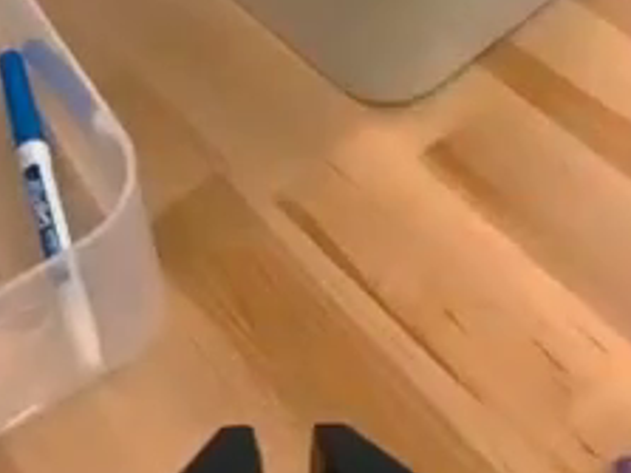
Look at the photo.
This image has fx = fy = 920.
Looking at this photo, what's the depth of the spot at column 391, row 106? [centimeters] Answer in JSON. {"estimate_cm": 33.6}
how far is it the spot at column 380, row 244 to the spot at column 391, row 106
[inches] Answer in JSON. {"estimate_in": 2.2}
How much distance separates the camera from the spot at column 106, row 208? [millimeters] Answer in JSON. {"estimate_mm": 322}
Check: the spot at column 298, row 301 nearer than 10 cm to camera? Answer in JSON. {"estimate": false}
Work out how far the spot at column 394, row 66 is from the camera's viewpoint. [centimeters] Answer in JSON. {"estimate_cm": 31.7}
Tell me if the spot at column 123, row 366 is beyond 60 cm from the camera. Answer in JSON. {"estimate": false}
